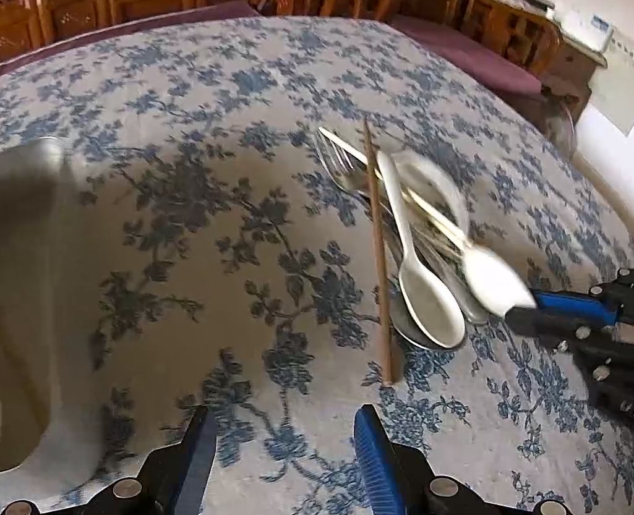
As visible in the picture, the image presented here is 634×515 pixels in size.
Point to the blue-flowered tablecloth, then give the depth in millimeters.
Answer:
(188, 104), 330 millimeters

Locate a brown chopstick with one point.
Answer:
(378, 252)

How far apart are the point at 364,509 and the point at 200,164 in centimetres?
24.7

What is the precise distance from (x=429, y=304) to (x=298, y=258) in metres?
0.080

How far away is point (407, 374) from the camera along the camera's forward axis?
0.185 m

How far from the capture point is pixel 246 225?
0.770 ft

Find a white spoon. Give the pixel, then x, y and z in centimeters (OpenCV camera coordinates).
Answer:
[422,282], at (6.2, 1.3, 21.6)

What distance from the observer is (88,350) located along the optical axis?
15.8cm

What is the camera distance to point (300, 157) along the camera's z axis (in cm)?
28.9

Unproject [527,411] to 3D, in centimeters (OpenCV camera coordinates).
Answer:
(12.2, 8.2, 18.0)

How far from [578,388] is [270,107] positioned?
13.27 inches

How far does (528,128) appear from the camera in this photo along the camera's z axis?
0.438 m

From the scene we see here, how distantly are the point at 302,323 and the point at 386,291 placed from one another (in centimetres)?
5.2

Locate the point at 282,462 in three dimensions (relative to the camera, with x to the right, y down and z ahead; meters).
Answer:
(-0.014, 0.088, 0.148)

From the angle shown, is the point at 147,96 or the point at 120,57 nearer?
the point at 147,96

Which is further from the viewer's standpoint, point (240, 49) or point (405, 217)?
point (240, 49)

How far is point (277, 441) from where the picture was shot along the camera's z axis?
6.04 inches

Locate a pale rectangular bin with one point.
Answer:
(51,245)

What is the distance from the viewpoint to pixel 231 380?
0.169m

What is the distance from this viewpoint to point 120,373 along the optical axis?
0.161 metres
